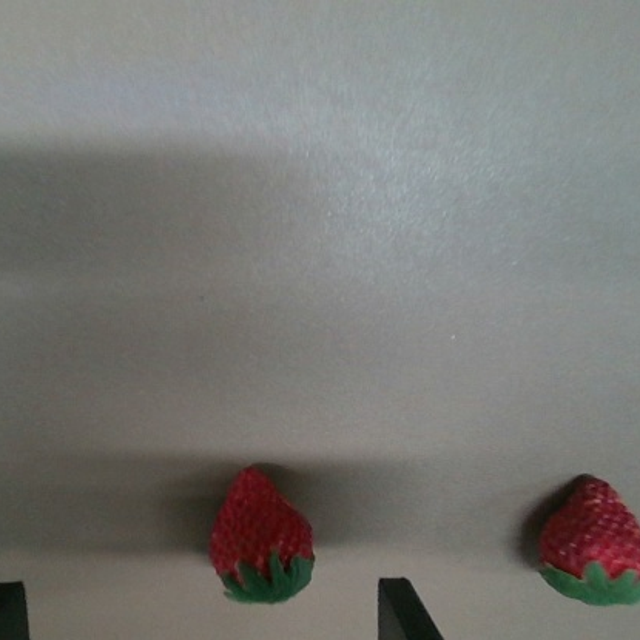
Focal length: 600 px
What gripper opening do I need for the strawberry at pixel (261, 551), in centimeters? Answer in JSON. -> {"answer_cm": 2.9}
